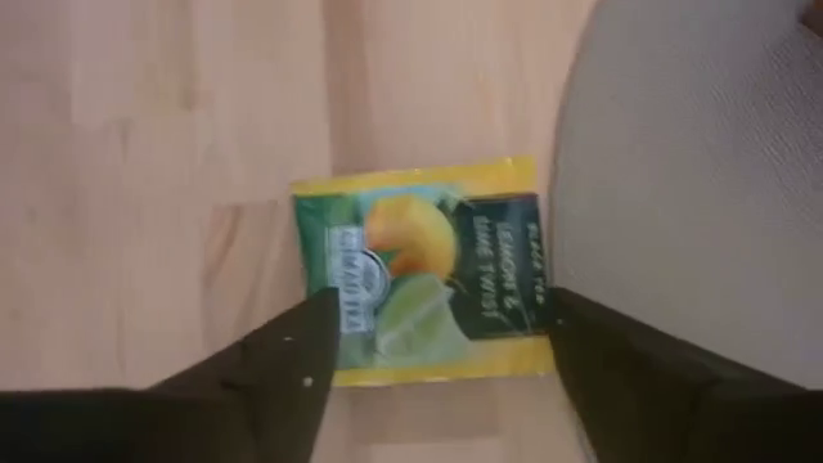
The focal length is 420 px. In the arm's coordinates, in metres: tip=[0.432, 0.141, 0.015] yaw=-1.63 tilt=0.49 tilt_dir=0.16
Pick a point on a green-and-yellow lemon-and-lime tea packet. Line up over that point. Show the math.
Green-and-yellow lemon-and-lime tea packet: pixel (421, 237)
Where the gripper would land: (448, 305)
Gap right in the image ≈ -0.007 m
Gap up in the image ≈ 0.018 m
Image right, in the arm's axes = (cos(yaw), sin(yaw)) = (cos(-1.63), sin(-1.63)) = (-0.059, -0.998)
Image up, in the arm's axes = (-sin(yaw), cos(yaw)) = (0.998, -0.059)
Move = gap right * image right + gap up * image up = -0.007 * (-0.059, -0.998) + 0.018 * (0.998, -0.059) = (0.018, 0.006) m
Target = tip + move = (0.432, 0.141) + (0.018, 0.006) = (0.450, 0.147) m
Distance to move = sqrt(0.018^2 + 0.006^2) = 0.019 m
Lined up before moving (within 0.02 m)? 0.019 < 0.02, so yes
